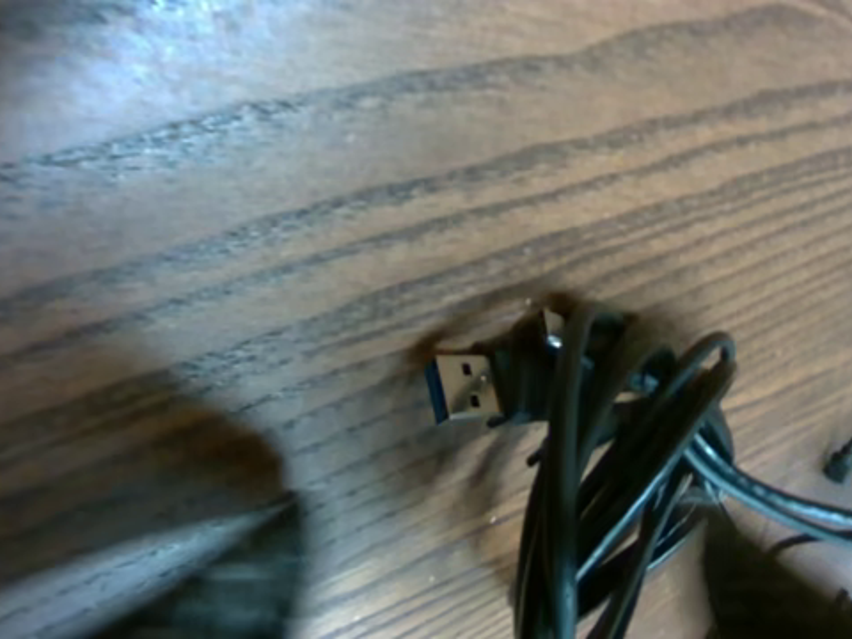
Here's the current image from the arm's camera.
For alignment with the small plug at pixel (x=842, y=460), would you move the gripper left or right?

right

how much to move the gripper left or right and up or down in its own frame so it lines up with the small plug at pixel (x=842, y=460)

right: 201 mm; down: 157 mm

